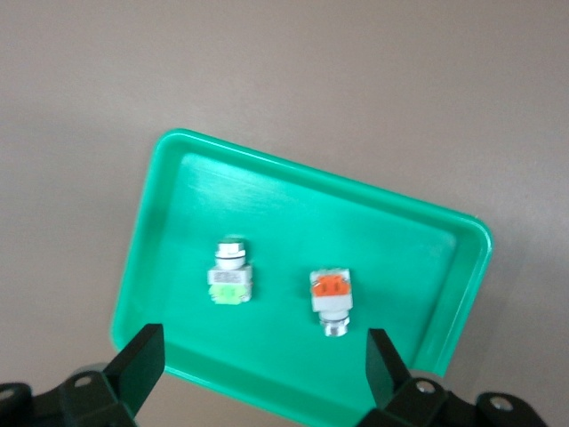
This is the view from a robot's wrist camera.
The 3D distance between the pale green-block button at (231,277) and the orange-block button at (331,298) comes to 99 mm.
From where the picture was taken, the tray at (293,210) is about 354 mm away.
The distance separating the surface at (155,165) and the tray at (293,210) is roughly 146 mm.
